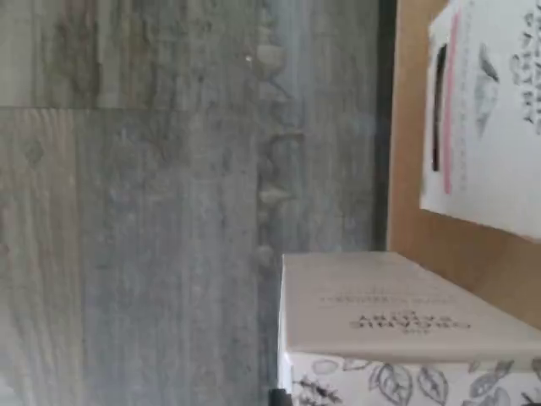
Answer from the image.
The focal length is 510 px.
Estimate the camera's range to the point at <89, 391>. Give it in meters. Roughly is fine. 0.42 meters
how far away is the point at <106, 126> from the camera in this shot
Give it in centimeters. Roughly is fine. 41 centimeters
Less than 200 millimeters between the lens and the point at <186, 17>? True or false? False
